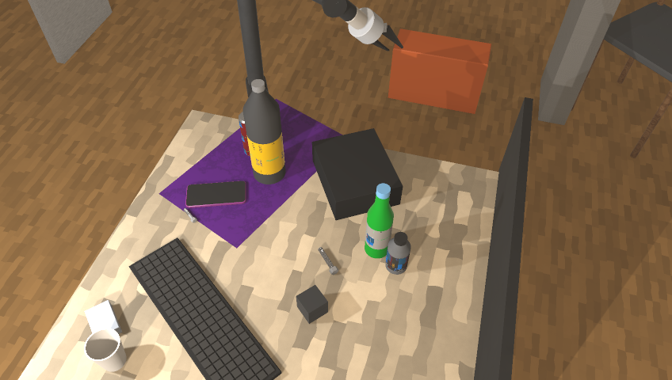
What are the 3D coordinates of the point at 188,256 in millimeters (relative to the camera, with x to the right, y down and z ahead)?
(-353, 158, 1329)

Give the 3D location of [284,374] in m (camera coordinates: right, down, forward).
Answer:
(-0.109, 0.387, 1.163)

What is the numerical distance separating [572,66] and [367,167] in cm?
148.1

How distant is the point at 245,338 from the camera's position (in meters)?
1.196

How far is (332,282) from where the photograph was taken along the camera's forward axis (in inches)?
51.30

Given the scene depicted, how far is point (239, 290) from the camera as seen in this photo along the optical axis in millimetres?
1288

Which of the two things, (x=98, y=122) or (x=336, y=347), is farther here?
(x=98, y=122)

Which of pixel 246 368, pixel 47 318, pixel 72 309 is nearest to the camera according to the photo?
pixel 246 368

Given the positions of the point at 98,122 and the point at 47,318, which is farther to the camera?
the point at 98,122

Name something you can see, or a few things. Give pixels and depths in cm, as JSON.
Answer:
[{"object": "phone", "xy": [215, 194], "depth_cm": 145.6}, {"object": "bottle", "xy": [379, 223], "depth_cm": 123.5}, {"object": "bolt", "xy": [330, 265], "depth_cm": 131.5}]

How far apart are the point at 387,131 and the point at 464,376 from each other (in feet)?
5.400

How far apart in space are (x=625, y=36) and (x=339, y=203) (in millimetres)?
1756

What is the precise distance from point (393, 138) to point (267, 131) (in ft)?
4.520

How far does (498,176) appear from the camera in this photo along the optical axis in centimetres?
150.3

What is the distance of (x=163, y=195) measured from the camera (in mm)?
1464

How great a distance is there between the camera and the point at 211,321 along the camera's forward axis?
1220 millimetres

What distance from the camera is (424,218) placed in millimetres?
1421

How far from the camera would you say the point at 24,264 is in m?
2.191
